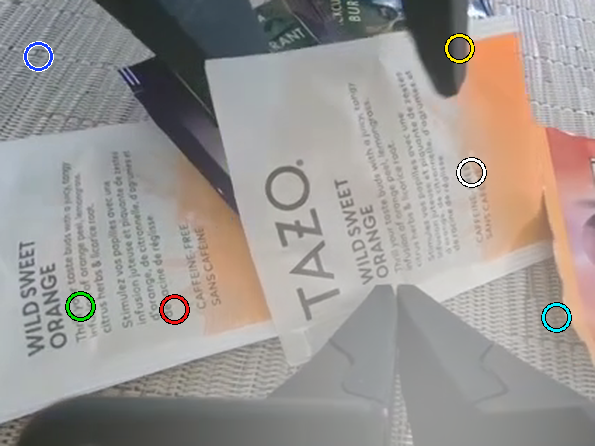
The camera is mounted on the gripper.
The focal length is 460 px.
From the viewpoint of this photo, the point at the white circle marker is 0.096 m away.
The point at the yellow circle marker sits 0.089 m from the camera.
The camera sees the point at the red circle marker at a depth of 0.089 m.
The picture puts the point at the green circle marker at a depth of 0.091 m.
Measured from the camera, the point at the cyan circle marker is 0.093 m away.
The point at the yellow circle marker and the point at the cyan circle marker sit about 0.061 m from each other.
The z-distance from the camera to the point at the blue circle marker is 0.126 m.
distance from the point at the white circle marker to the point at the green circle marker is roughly 0.084 m
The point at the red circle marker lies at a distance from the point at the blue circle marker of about 0.084 m.
